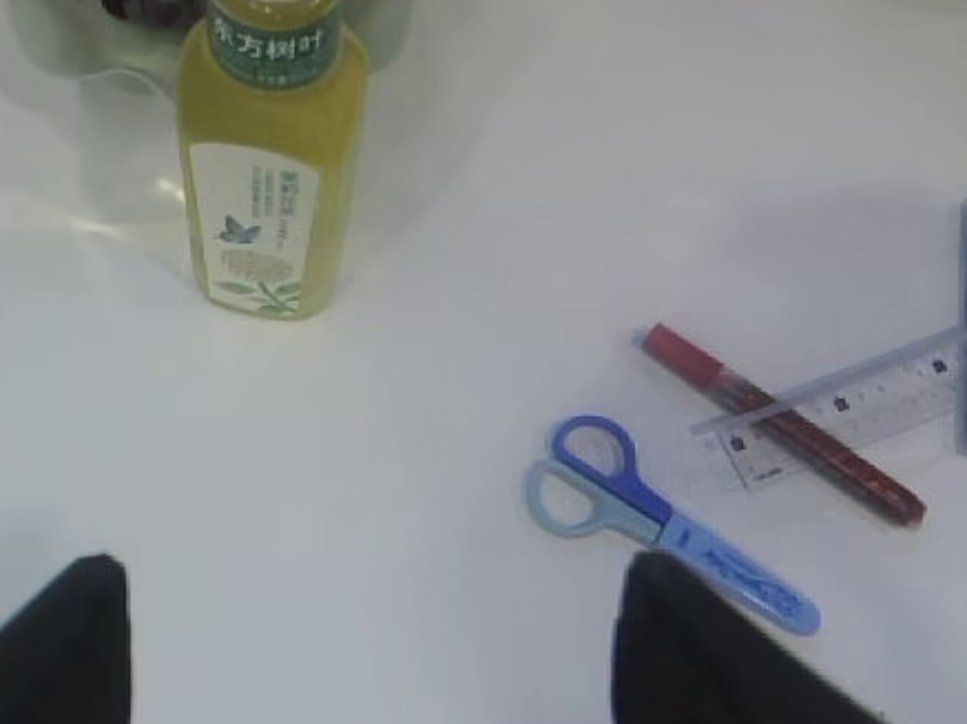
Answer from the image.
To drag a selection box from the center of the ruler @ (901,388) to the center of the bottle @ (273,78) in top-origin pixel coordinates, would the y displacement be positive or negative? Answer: negative
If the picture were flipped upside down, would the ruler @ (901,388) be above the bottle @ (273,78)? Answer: yes
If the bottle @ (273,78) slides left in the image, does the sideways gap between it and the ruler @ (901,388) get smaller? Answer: no
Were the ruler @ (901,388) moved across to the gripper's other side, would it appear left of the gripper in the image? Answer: yes
